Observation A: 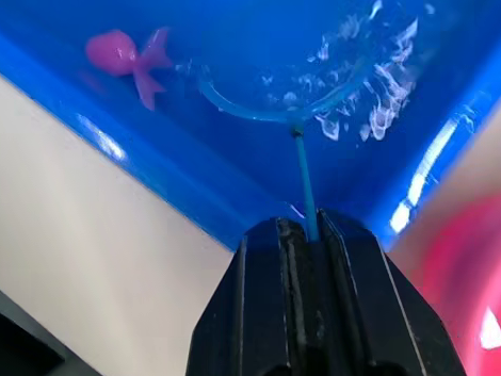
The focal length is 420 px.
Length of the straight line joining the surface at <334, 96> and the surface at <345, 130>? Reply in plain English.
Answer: Roughly 1.4 centimeters.
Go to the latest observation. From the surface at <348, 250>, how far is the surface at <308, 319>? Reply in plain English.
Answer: Around 1.4 centimeters, point to point.
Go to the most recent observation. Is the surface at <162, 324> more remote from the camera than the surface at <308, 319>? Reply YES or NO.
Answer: YES
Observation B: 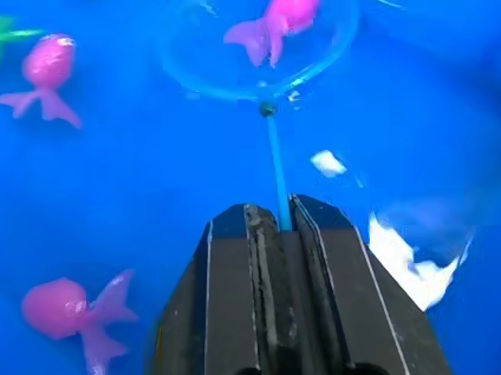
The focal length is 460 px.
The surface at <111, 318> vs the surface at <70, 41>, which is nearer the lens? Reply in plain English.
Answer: Closer: the surface at <111, 318>
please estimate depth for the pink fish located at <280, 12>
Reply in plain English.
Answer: The camera is 16.1 centimeters from the pink fish located at <280, 12>.
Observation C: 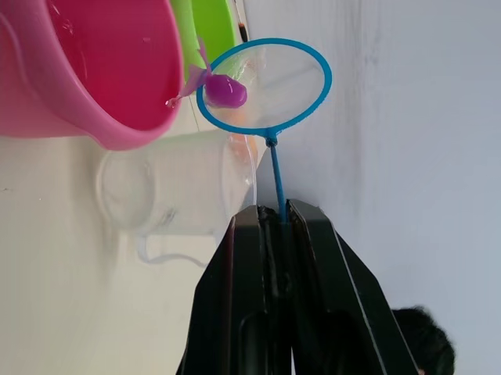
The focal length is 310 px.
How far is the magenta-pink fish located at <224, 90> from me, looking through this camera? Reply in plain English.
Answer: Approximately 17.7 centimeters.
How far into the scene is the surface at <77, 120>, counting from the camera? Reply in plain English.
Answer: Roughly 11.7 centimeters from the viewpoint.
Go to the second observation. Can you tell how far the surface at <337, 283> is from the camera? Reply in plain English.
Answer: 6.4 centimeters.
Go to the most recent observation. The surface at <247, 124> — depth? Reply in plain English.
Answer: 17.4 centimeters from the camera.
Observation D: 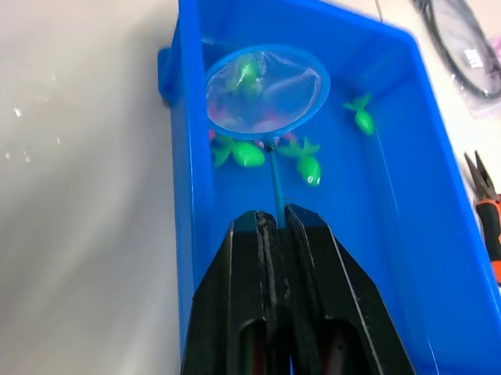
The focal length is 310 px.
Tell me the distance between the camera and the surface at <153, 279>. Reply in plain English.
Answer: 19.1 centimeters from the camera.
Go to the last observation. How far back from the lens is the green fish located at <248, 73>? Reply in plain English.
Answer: About 17.6 centimeters from the camera.
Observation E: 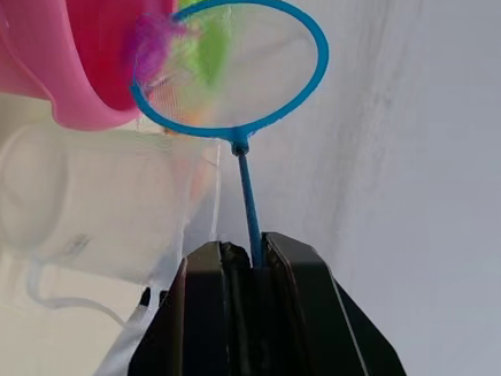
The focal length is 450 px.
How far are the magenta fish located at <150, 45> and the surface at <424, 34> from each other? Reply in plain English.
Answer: ~56.7 centimeters
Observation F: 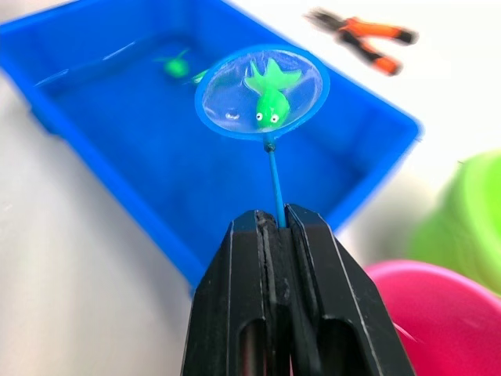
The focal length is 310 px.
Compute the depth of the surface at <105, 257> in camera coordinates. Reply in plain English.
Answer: Roughly 23.5 centimeters from the viewpoint.
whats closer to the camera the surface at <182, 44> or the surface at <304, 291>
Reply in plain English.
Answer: Going with the surface at <304, 291>.
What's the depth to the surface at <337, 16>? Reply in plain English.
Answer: Estimated at 44.4 centimeters.
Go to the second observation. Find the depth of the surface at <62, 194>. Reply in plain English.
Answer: 16.8 centimeters from the camera.
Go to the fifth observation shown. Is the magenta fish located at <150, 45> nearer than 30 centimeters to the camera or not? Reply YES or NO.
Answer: YES
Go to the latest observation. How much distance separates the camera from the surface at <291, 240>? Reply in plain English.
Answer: Somewhere near 7.5 centimeters.
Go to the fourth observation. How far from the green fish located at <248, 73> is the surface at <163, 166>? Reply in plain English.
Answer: Around 8.9 centimeters, point to point.
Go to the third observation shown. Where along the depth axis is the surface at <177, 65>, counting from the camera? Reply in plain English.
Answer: Close to 17.9 centimeters.
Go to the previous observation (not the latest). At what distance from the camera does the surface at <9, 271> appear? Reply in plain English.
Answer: The surface at <9, 271> sits about 23.6 centimeters away.
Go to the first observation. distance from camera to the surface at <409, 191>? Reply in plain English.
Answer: Roughly 11.2 centimeters.
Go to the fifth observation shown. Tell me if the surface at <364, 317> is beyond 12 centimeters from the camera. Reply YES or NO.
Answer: NO
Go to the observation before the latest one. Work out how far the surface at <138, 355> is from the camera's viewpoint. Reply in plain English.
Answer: It's about 6.2 centimeters away.
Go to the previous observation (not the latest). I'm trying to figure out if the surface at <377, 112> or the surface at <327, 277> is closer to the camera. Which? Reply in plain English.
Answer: I'd say the surface at <327, 277>.
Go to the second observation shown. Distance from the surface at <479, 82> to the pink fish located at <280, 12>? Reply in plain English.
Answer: Looks like 7.6 centimeters.
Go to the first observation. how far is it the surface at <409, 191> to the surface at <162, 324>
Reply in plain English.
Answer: 15.3 centimeters
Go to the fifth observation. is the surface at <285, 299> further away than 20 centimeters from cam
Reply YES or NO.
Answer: NO
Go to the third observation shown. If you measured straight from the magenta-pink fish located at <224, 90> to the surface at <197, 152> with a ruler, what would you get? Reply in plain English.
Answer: Roughly 6.7 centimeters in a straight line.
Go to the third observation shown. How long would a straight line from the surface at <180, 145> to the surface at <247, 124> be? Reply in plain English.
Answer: That's roughly 8.1 centimeters.
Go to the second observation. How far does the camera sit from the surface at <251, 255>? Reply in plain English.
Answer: About 7.2 centimeters from the camera.
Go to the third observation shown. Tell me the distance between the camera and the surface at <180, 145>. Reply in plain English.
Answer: It's roughly 23.6 centimeters from the lens.
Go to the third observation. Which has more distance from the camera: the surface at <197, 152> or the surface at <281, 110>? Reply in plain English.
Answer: The farther one is the surface at <197, 152>.
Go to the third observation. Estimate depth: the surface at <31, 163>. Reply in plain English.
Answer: Close to 17.6 centimeters.
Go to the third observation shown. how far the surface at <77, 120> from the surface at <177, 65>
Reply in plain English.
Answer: 8.0 centimeters or so.
